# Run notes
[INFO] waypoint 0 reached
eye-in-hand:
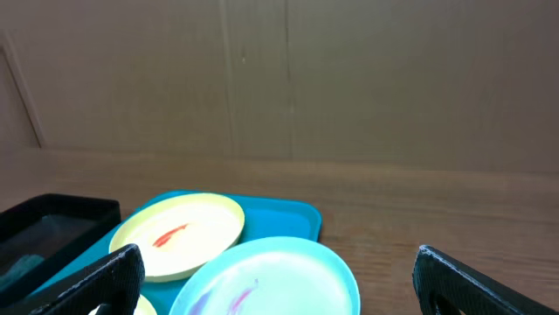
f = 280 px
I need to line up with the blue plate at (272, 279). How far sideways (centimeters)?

left by 0.7

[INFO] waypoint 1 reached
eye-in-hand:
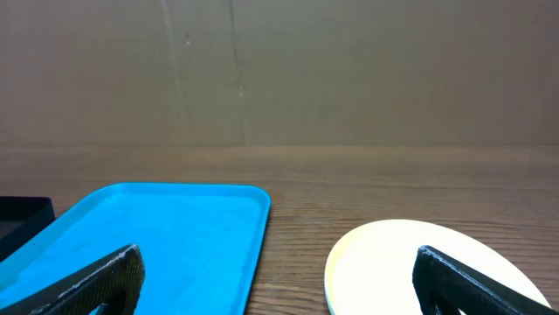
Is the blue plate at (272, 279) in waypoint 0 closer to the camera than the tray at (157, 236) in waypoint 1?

yes

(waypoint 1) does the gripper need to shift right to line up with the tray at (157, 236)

no

